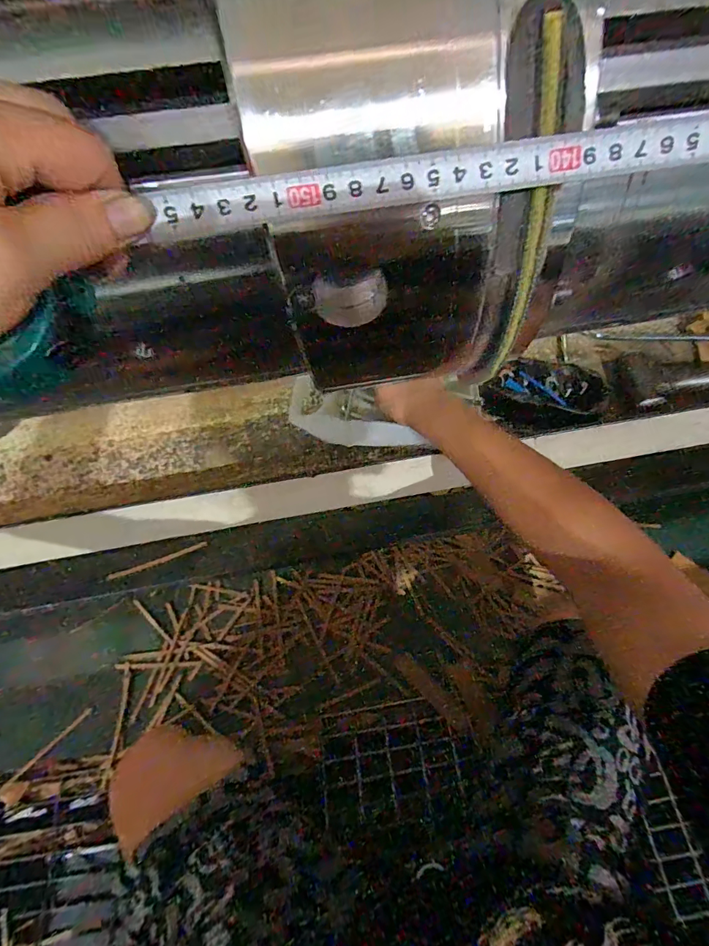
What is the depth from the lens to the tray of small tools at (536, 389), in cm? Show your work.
Edges: (478, 393), (608, 393)
Real size across the line of sight ≈ 17.3 cm
Size in pixels = 608 − 478 = 130 px
Focal length ≈ 420 px
Distance from the camera = focal length × real size ÷ size in pixels = 420 × 17.3 ÷ 130 = 55.9 cm
